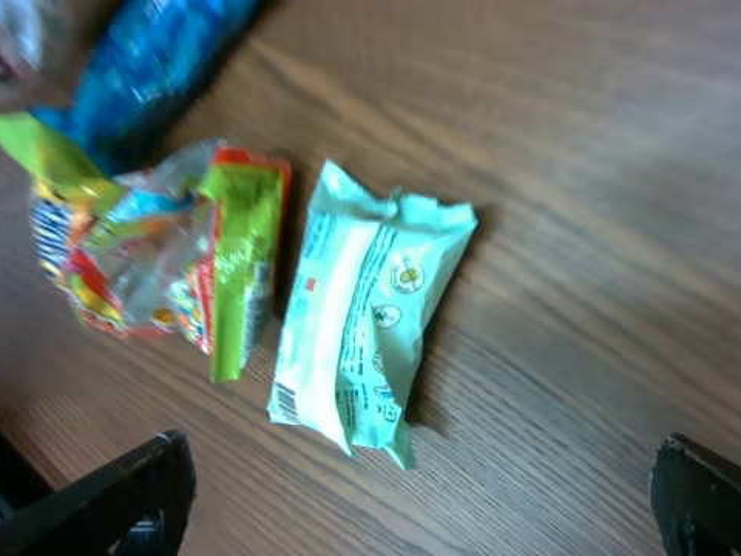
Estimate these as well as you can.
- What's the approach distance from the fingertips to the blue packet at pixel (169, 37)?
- 180mm.
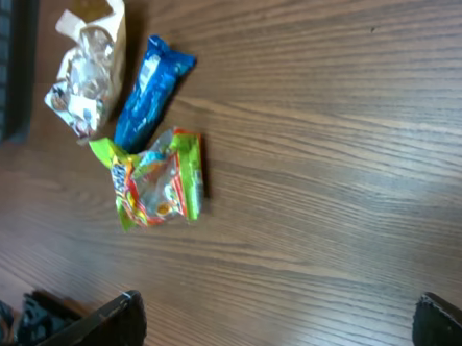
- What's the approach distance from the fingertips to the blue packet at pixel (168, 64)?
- 361mm.
